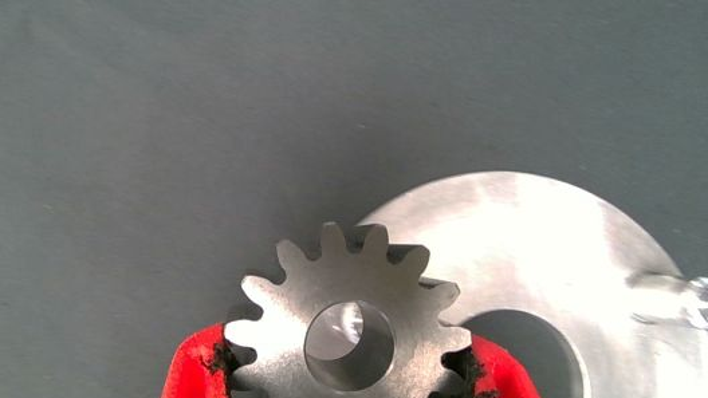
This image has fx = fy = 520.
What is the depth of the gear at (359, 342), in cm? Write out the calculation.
True size ≈ 3.4 cm
Edges: (237, 369), (442, 325)
Size in pixels = sqrt((442 - 237)^2 + (369 - 325)^2) = 210 px
Depth = focal length * true size / size in pixels = 520 * 3.4 / 210 = 8.4 cm
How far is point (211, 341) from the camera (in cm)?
8.7
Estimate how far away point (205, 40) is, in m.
0.167
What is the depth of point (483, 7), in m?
0.173
